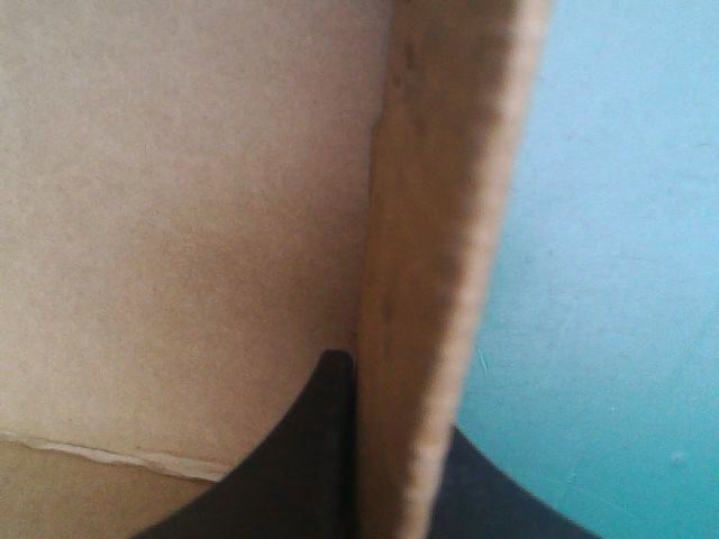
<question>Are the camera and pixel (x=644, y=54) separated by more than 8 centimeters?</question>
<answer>yes</answer>
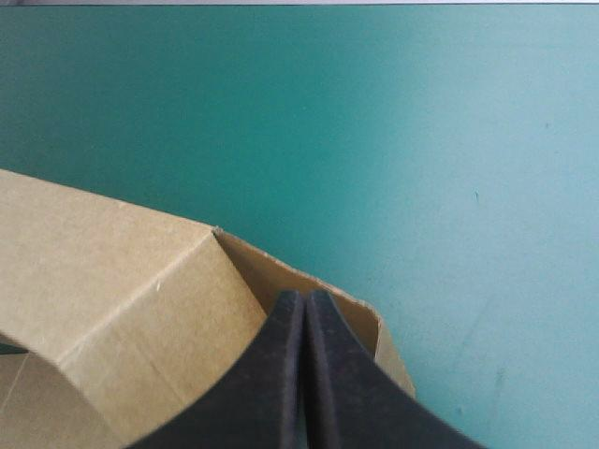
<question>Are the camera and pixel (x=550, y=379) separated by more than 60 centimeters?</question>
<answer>no</answer>
